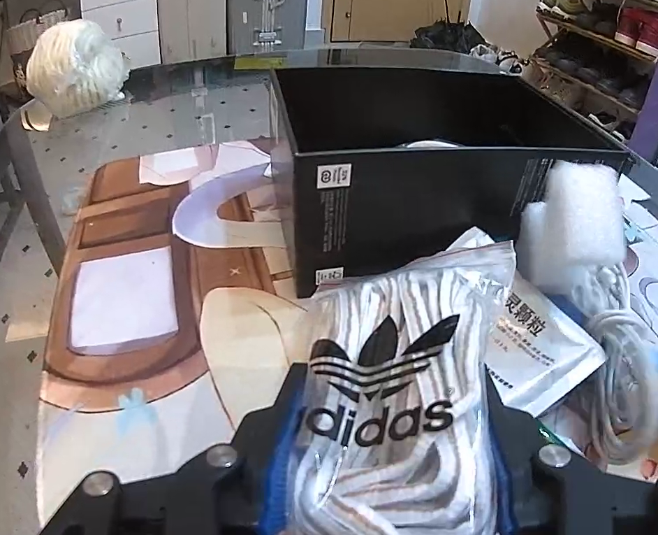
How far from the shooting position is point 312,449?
0.089 meters

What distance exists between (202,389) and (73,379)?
6.2cm

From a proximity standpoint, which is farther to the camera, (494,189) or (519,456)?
(494,189)

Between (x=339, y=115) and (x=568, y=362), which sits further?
(x=339, y=115)

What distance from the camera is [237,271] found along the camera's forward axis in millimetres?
214

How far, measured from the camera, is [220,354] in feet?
0.579

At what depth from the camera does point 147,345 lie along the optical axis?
0.583 ft

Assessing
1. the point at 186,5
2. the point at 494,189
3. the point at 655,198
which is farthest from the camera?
the point at 186,5

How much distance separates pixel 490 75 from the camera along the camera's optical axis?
26.1 centimetres

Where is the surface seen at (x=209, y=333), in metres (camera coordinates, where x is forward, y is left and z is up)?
(0.185, 0.053, -0.029)

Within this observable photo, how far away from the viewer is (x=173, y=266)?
8.50 inches

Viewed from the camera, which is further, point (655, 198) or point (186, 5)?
point (186, 5)

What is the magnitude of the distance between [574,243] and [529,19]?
7.695 ft

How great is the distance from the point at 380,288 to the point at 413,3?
260.0 centimetres

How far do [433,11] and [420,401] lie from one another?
8.881ft

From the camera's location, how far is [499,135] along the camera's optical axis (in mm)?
289

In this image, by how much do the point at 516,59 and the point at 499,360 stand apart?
2.160 metres

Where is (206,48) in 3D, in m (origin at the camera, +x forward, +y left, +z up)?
(1.656, 0.565, 0.943)

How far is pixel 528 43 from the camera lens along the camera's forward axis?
1.893 meters

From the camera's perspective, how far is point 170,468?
13.7 cm

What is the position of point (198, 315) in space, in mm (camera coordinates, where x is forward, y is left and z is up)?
(192, 61, -22)

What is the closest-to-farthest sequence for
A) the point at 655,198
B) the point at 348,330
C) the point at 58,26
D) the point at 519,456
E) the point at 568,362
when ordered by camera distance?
the point at 519,456
the point at 348,330
the point at 568,362
the point at 655,198
the point at 58,26

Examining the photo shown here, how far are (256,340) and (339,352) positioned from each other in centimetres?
8.0
